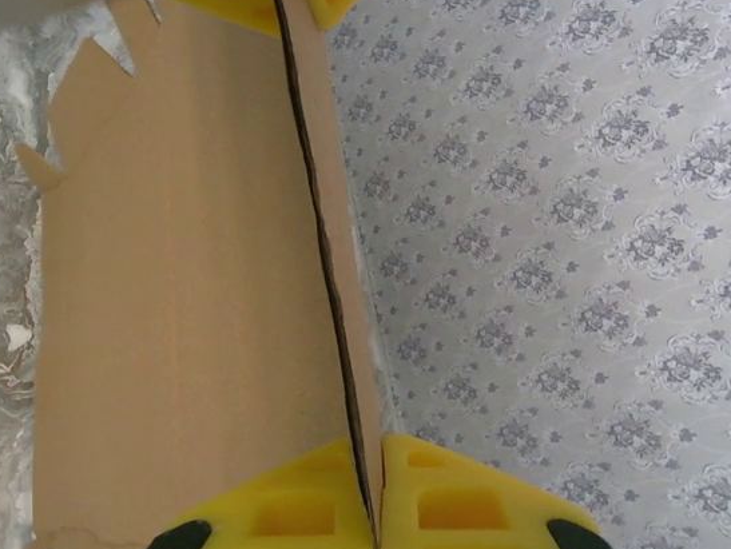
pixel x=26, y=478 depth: 41.2 cm
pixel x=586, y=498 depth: 54.6 cm
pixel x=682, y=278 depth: 47.2 cm
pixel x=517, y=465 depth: 60.1 cm
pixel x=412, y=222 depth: 68.8 cm
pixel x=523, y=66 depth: 56.7 cm
